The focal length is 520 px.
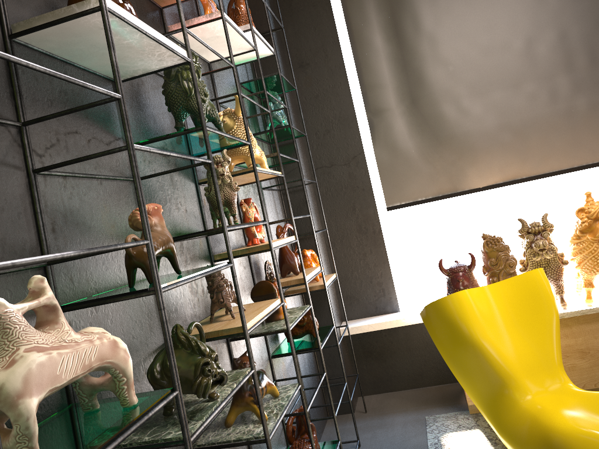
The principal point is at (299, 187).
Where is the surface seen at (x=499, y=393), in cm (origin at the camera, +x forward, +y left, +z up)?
(230, -89, -92)

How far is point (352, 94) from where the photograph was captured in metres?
4.02

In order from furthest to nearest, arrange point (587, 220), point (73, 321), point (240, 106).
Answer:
1. point (587, 220)
2. point (240, 106)
3. point (73, 321)

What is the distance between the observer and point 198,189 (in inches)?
86.4

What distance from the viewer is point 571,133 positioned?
3.59 m

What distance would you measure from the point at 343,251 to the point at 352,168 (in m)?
0.63

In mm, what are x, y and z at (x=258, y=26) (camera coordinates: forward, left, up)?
(3759, 300, 1166)

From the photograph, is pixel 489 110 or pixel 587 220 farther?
pixel 489 110

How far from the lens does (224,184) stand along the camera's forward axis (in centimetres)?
188

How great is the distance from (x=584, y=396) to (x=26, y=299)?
2.22m

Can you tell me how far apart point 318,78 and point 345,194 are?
0.91 m

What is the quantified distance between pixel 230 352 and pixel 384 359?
6.50 feet

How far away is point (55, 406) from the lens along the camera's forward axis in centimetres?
115

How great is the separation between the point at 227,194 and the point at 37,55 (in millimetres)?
768

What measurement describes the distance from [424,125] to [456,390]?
6.15 feet

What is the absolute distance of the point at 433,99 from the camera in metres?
3.76

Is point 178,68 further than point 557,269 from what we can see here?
No

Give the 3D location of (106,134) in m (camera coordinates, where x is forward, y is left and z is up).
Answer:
(1.60, 0.60, 0.16)

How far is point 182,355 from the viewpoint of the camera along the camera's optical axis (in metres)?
1.28

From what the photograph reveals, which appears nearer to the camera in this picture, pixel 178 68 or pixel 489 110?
pixel 178 68

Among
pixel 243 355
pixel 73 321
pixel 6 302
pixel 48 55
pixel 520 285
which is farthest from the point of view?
pixel 520 285

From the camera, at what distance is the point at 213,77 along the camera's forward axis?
273 cm

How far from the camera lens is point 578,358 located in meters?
2.99
